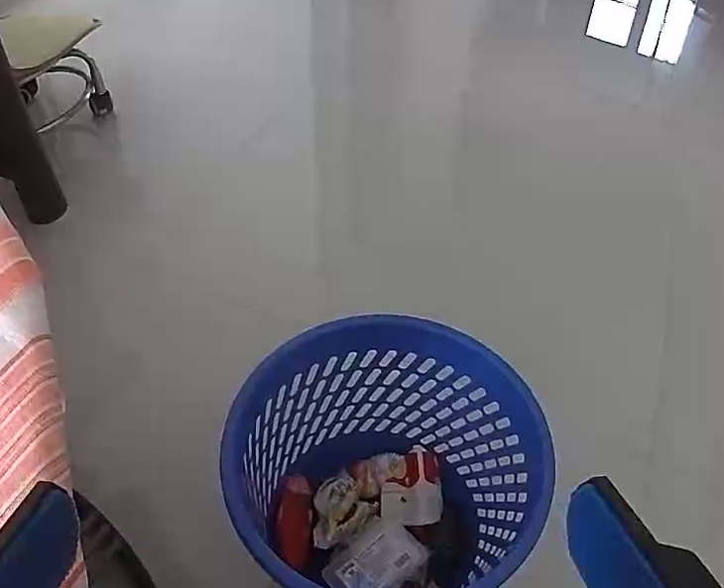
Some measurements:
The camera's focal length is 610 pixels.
Operator: Which one's further back, the point at (641, 228) or the point at (112, 549)?
Robot: the point at (641, 228)
Operator: For this image, determine the depth of the point at (116, 295).
Robot: ~84.2 cm
Operator: what depth is the point at (569, 70) at
Robot: ~141.6 cm
Operator: Estimate the distance between the camera and the point at (713, 68).
Robot: ~159.6 cm
Operator: The point at (108, 564) closer than 100 cm to the lens? (Y/N)
Robot: Y
Operator: What distance separates the point at (322, 393) from the camera?
Robot: ~56.2 cm
Operator: what's the real distance the point at (116, 295) to the point at (641, 228)
Robot: ~89.7 cm
